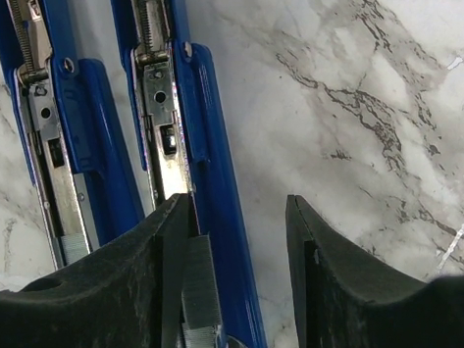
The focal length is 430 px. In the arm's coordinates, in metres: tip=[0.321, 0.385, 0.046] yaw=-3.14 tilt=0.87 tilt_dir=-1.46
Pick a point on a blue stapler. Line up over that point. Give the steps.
Blue stapler: at (57, 82)
Where the gripper would land: (251, 194)
Gap right in the picture ≈ -0.068 m
Gap up in the picture ≈ 0.044 m
Picture right, in the arm's axes = (cos(yaw), sin(yaw)) = (cos(-3.14), sin(-3.14)) = (-1.000, -0.002)
Picture up, in the arm's axes = (-sin(yaw), cos(yaw)) = (0.002, -1.000)
Move = gap right * picture right + gap up * picture up = -0.068 * (-1.000, -0.002) + 0.044 * (0.002, -1.000) = (0.068, -0.044) m
New position = tip + move = (0.321, 0.385) + (0.068, -0.044) = (0.389, 0.341) m
Length of the move = sqrt(0.068^2 + (-0.044)^2) = 0.081 m
Lined up before the move (within 0.02 m)? 0.081 >= 0.02, so no
